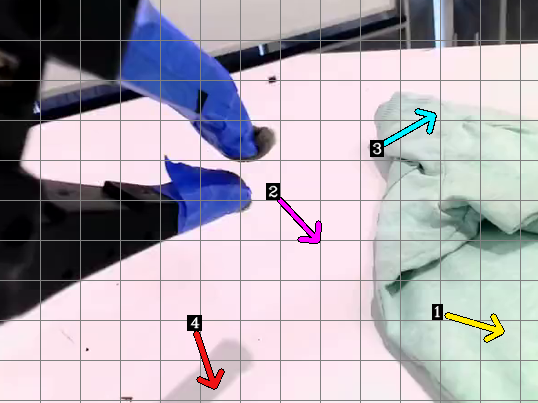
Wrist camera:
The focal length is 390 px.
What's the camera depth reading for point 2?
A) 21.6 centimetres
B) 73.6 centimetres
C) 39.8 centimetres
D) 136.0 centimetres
A

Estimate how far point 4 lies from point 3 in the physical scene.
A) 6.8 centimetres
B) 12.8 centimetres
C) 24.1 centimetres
C

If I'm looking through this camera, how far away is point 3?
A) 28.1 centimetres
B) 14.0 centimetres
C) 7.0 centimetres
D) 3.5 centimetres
A

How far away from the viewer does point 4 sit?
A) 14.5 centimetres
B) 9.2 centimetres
A

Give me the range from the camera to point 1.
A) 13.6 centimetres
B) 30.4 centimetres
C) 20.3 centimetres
A

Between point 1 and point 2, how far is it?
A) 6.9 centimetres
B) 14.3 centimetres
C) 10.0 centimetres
C

